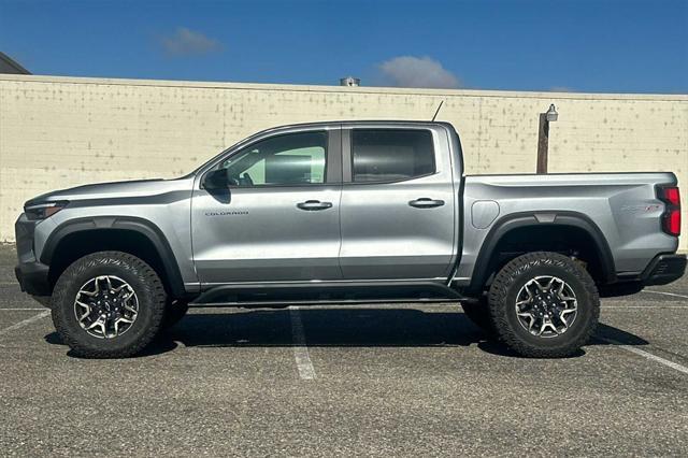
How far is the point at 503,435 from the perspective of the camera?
12.3ft

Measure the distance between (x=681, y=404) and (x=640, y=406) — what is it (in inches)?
12.1

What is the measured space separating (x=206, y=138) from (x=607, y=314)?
12217 mm

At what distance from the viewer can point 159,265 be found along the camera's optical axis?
5684 mm

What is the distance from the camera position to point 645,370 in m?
5.21

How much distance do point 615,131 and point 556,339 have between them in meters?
14.3

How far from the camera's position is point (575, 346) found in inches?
216

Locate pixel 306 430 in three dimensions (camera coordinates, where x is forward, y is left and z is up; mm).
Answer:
(3803, 221, -1204)

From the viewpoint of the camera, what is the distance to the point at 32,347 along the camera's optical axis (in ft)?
19.1

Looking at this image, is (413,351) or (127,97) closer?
(413,351)

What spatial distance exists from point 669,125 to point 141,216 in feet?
55.7

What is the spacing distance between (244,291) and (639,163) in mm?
15842

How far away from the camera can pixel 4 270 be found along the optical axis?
40.2 ft

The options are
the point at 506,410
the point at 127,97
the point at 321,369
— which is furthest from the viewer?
the point at 127,97

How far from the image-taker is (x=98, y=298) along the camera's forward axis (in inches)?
214

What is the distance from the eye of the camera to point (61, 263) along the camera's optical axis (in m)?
5.64

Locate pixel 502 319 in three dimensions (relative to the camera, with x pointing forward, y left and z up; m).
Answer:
(5.48, -1.36, -0.78)

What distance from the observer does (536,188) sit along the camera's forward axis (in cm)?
554

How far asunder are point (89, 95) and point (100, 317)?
1327cm

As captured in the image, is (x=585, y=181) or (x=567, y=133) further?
(x=567, y=133)

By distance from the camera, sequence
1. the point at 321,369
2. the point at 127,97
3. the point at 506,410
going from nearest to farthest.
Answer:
the point at 506,410 < the point at 321,369 < the point at 127,97

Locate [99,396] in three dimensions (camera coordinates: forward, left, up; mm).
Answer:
(4426, 1700, -1162)

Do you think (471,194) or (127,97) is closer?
(471,194)
